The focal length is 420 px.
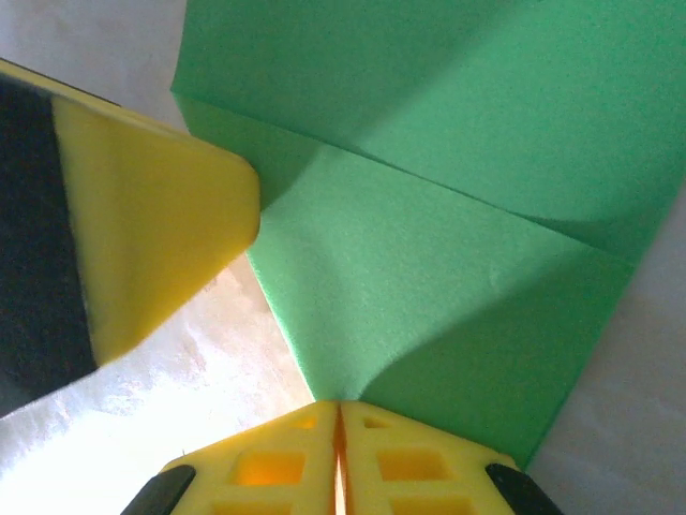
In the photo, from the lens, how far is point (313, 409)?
8.4 centimetres

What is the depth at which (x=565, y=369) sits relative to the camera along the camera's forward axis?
0.07m

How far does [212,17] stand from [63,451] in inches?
7.76

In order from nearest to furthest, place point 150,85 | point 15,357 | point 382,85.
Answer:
1. point 15,357
2. point 382,85
3. point 150,85

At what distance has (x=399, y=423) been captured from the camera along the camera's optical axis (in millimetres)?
78

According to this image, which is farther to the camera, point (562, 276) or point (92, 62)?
point (92, 62)

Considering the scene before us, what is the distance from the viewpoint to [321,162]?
0.265 ft

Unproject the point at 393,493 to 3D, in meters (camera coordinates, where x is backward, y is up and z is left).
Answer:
(-0.058, -0.032, -0.007)

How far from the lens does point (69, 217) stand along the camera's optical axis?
0.05 m

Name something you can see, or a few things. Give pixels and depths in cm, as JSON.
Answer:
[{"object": "paper", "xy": [450, 268], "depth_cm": 7.1}]

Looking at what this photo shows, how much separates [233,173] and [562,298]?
0.06m

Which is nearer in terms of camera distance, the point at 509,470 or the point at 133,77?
the point at 509,470

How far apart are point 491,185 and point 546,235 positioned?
1.1cm

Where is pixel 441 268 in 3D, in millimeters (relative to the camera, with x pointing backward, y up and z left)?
(-72, -1, -17)

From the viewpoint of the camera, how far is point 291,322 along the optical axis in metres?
0.09

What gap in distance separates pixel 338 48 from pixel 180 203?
0.131 feet

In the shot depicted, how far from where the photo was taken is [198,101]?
0.10m

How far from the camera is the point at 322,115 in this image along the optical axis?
0.08 m
